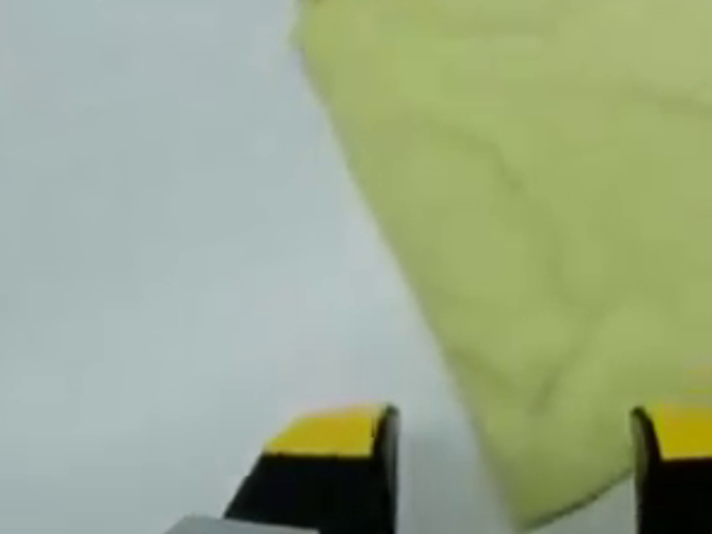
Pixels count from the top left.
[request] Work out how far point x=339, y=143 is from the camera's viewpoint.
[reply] ~18.0 centimeters.
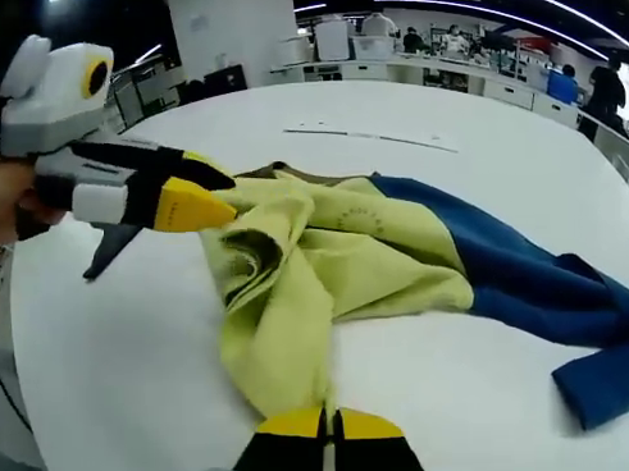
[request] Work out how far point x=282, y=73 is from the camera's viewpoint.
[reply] ~242.5 centimeters.
